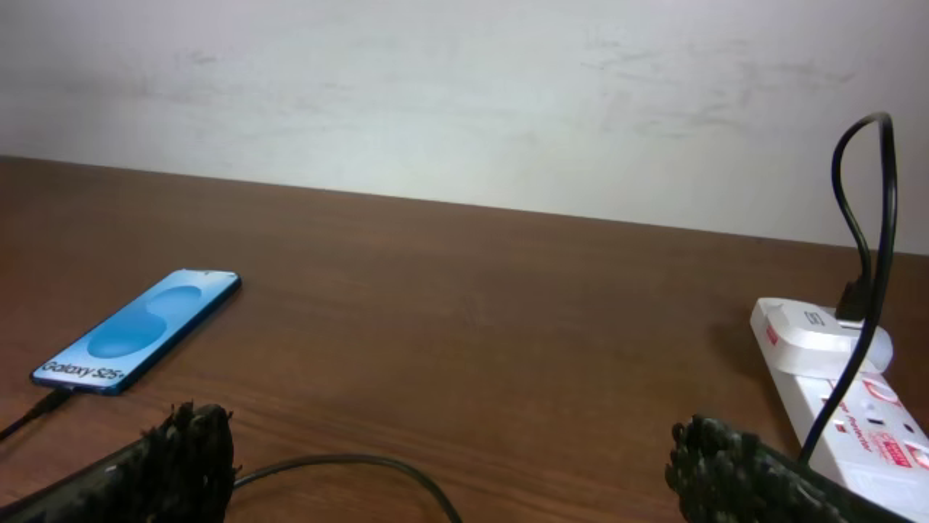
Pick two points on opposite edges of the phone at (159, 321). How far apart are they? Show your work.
Real span ≈ 15.9 cm
Edges: (68, 387), (230, 271)
Span in the image = sqrt((230 - 68)^2 + (387 - 271)^2) = 199 px
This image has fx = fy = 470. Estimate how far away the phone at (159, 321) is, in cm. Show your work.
Distance from the camera = focal length * real span / span in the image = 470 * 15.9 / 199 = 37.6 cm
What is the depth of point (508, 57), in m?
0.551
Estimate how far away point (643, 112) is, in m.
0.543
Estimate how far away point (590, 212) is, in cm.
61.4
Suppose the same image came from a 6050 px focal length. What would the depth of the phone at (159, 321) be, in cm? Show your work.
Distance from the camera = focal length * real span / span in the image = 6050 * 15.9 / 199 = 483.4 cm
